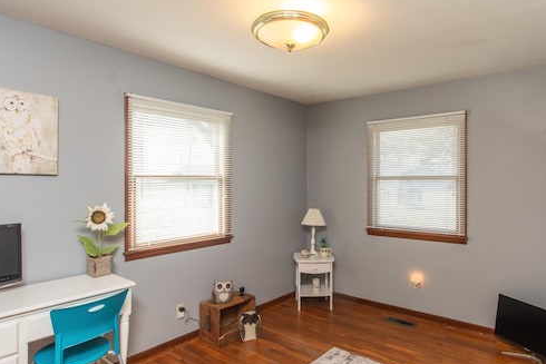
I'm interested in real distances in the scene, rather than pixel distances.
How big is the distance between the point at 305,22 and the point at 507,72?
233 centimetres

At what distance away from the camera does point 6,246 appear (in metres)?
2.26

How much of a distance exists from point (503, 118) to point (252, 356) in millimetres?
3204

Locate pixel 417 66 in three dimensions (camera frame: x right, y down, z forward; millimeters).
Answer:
(1323, -1058, 3080)

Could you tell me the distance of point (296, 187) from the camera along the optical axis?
15.2 feet

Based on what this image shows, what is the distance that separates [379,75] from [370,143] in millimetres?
972

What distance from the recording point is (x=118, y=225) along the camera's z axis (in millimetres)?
2767

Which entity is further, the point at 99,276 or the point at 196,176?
the point at 196,176

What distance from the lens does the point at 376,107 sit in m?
4.10

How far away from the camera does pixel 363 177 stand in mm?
4209

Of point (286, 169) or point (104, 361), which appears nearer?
point (104, 361)

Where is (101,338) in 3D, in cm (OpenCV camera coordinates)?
(-112, 104, 241)

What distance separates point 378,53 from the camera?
110 inches

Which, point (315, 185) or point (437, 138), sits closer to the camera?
point (437, 138)

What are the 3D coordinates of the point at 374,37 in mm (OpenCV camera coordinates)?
(750, -1059, 2487)

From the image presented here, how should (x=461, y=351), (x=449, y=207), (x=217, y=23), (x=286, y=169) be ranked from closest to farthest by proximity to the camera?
(x=217, y=23) < (x=461, y=351) < (x=449, y=207) < (x=286, y=169)

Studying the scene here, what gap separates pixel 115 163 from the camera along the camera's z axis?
9.57 feet

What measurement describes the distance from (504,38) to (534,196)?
152cm

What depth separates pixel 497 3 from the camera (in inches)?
77.2

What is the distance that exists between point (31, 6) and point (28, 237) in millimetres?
1475

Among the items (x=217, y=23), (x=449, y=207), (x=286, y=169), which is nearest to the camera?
(x=217, y=23)

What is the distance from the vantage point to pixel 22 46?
8.06 ft

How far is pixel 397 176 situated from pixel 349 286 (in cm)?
152
